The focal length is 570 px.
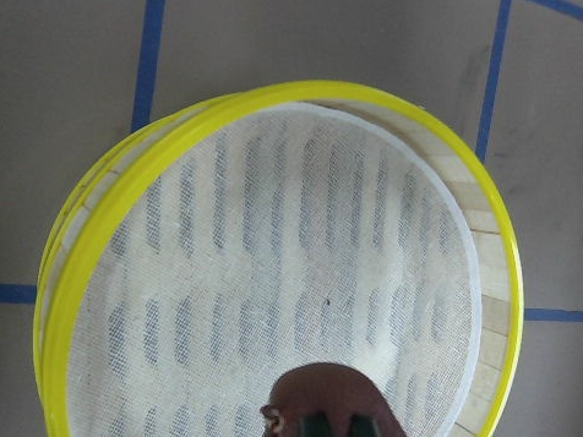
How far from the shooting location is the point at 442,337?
302 millimetres

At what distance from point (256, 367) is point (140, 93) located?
161 millimetres

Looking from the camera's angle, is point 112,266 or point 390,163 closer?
point 112,266

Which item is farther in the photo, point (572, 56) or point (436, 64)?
point (572, 56)

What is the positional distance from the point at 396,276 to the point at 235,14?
0.573 feet

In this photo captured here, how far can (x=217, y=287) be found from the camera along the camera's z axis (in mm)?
250

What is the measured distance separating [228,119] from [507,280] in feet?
0.530

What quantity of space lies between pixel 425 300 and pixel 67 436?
7.30 inches

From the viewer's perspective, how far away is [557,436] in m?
0.483

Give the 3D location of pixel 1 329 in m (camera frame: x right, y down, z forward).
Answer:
(-0.151, 0.058, 0.294)

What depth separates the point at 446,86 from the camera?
39.7cm

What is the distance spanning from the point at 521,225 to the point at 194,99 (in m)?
0.270

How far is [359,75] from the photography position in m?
0.368

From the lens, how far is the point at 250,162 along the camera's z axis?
0.245 meters

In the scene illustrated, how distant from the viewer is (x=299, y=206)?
0.865ft

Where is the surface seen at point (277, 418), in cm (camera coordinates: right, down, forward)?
(-0.4, 5.5, 15.3)

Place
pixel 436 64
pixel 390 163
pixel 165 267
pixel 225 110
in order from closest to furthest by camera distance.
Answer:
pixel 225 110, pixel 165 267, pixel 390 163, pixel 436 64

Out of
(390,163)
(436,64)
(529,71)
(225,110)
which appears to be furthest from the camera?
(529,71)

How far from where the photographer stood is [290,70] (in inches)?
13.71

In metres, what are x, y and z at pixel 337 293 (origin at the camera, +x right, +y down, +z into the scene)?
(0.023, 0.037, 0.278)

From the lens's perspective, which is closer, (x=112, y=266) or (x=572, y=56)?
(x=112, y=266)

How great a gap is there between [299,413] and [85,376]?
0.107 metres

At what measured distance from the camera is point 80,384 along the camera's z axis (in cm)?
21.6
